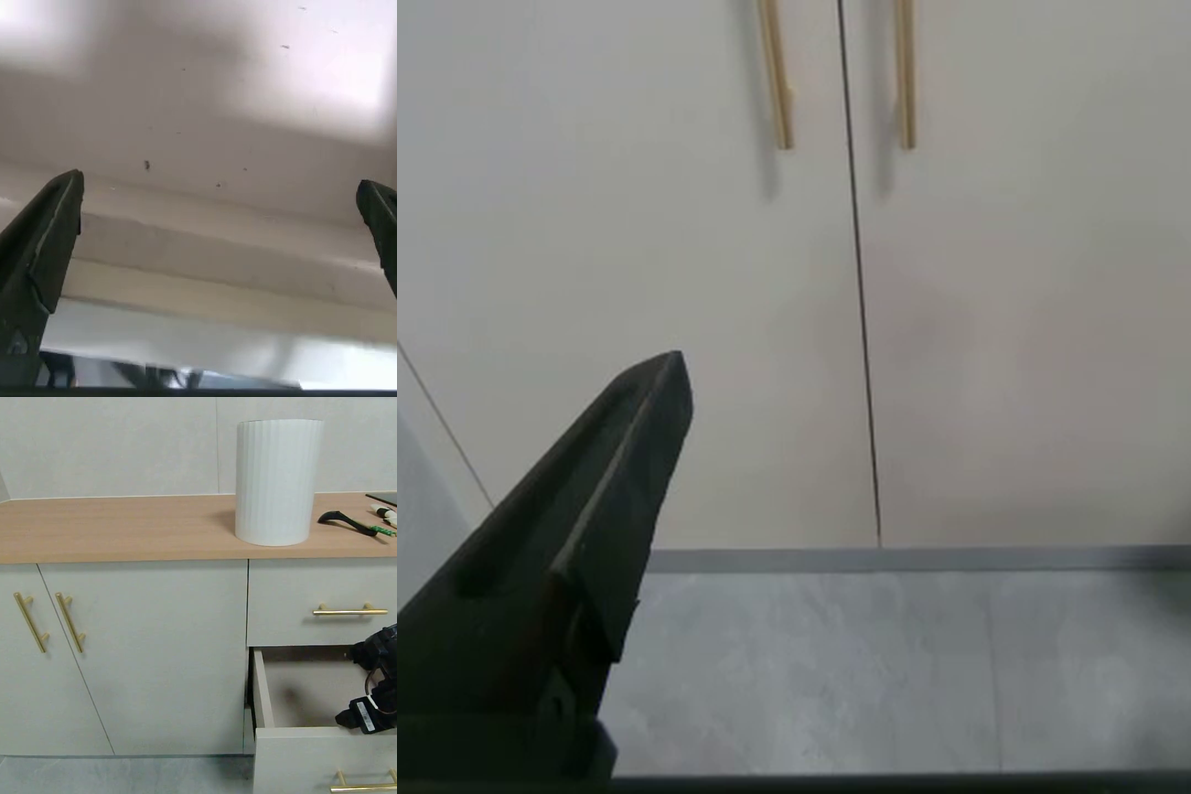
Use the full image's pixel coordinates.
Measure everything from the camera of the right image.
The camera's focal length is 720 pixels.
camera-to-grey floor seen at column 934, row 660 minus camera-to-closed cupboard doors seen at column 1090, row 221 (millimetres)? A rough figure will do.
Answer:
282 mm
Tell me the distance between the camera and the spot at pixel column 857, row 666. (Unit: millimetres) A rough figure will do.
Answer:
813 mm
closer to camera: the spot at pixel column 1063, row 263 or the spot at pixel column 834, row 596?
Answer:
The spot at pixel column 1063, row 263
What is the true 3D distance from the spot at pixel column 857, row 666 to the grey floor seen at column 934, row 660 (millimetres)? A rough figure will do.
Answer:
88 mm
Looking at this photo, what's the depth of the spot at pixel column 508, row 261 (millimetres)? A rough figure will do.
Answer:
614 mm
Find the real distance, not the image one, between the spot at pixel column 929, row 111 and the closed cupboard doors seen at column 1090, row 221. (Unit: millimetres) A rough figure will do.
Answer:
150 mm
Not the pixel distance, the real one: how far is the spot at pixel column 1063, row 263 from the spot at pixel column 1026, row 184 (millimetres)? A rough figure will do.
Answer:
75 mm
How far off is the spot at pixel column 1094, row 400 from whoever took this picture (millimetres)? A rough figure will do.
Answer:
627 mm
